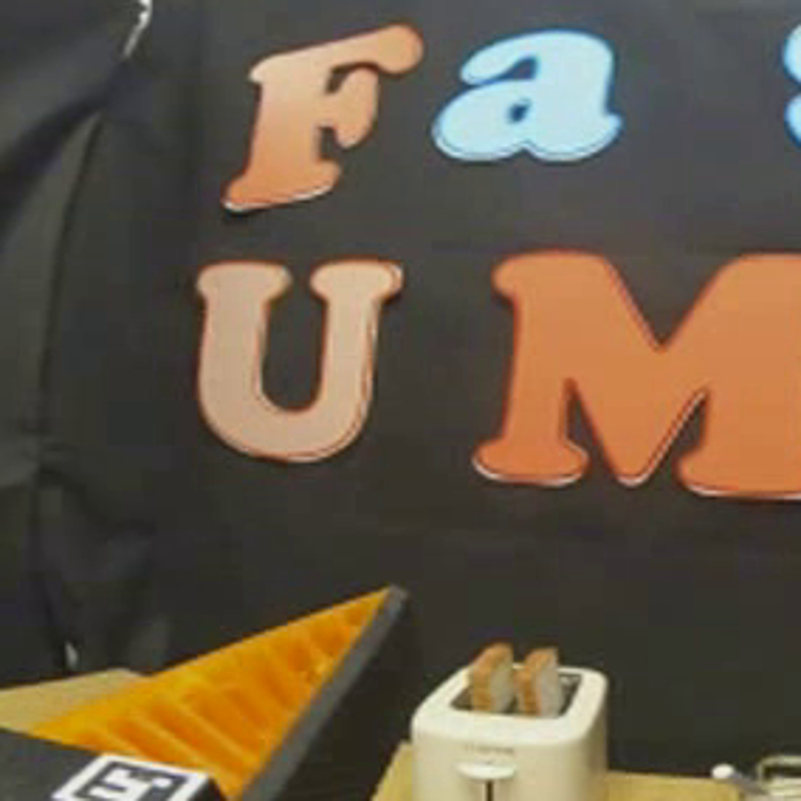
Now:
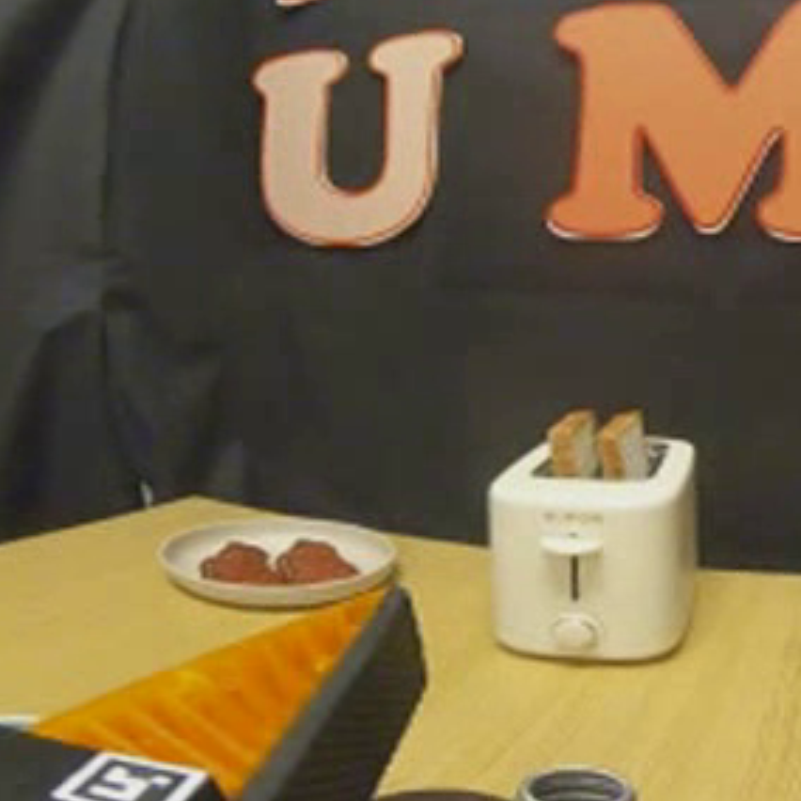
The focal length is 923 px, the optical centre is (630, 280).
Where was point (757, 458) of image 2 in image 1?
[663, 696]
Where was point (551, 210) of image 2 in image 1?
[479, 451]
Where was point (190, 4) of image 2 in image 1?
[140, 191]
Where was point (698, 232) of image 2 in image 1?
[619, 483]
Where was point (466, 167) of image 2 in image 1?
[399, 401]
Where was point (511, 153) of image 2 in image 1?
[444, 393]
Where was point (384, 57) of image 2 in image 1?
[326, 281]
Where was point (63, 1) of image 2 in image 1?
[18, 169]
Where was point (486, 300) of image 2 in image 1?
[412, 529]
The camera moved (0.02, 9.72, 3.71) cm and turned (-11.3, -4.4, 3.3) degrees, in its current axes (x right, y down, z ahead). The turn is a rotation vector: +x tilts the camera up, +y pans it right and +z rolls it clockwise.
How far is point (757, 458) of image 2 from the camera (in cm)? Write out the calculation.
In image 1: (663, 696)
Lens distortion: too large to triangulate
Depth by eye ~ 93.3 cm
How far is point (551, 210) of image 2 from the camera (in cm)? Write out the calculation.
In image 1: (479, 451)
Lens distortion: too large to triangulate
Depth by eye ~ 99.8 cm
